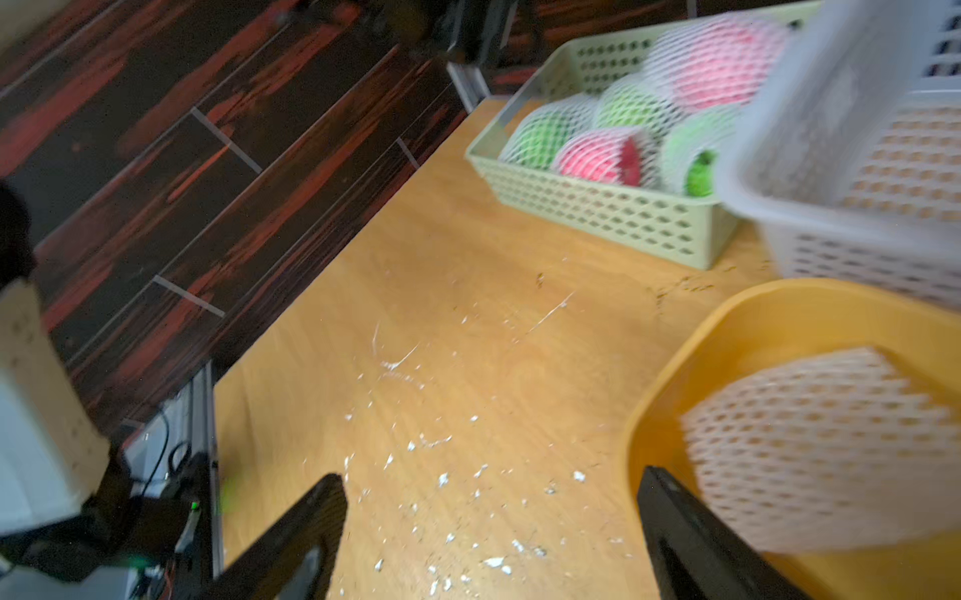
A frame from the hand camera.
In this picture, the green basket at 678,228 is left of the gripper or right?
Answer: Right.
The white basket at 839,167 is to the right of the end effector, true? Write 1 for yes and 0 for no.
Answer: 1
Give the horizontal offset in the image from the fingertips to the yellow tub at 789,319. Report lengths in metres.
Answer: Right 0.173 m.
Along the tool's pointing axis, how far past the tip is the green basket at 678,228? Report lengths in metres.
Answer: About 0.190 m.
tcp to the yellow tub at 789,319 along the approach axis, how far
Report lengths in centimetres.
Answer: About 10.6 cm.
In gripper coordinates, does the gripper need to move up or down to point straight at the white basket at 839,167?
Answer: Up.
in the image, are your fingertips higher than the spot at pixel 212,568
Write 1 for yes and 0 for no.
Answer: 1.
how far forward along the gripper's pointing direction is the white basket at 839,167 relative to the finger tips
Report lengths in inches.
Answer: About 8.2 in.
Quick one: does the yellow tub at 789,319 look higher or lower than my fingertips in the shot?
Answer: Higher.
